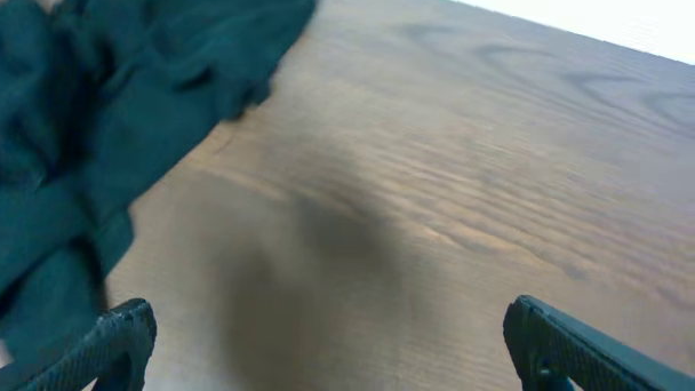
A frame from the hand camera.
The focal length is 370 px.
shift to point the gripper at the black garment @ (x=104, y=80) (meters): 0.177 left and 0.020 up
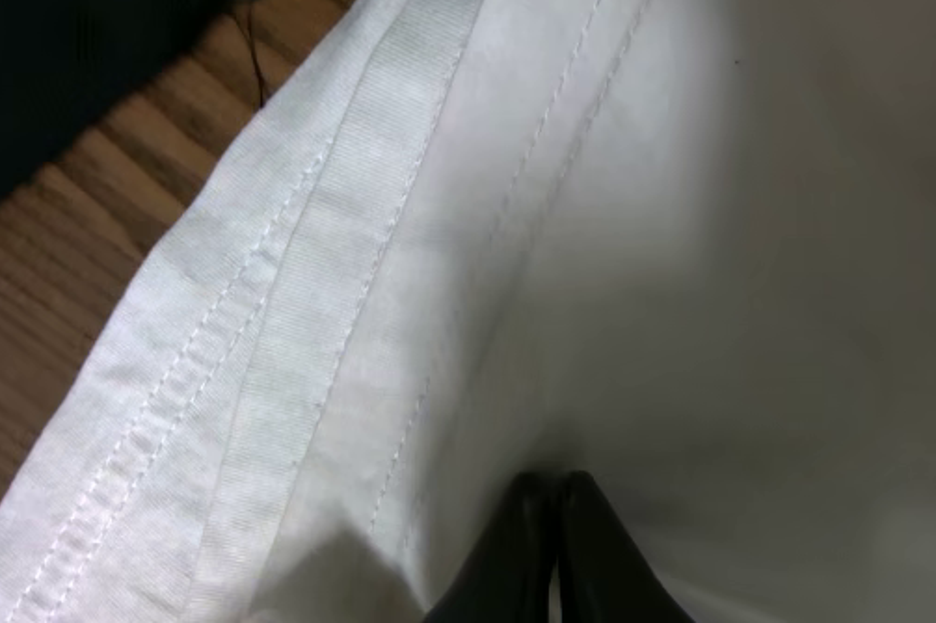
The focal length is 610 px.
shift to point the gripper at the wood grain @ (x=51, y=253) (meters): 0.082 left and 0.034 up
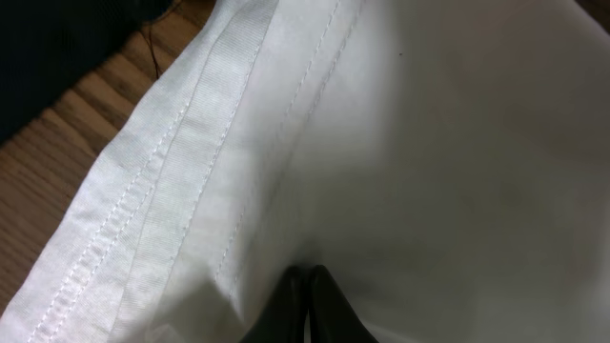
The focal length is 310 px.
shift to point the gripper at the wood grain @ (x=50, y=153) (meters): 0.082 left and 0.034 up
